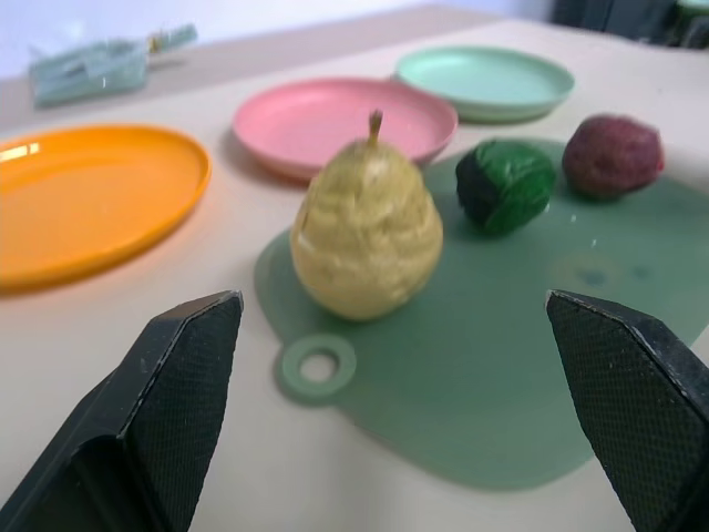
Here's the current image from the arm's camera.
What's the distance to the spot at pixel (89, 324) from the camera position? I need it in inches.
About 8.8 in
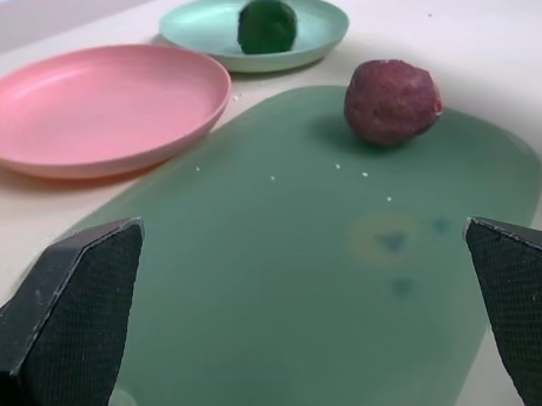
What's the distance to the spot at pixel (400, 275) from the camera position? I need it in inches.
About 9.1 in
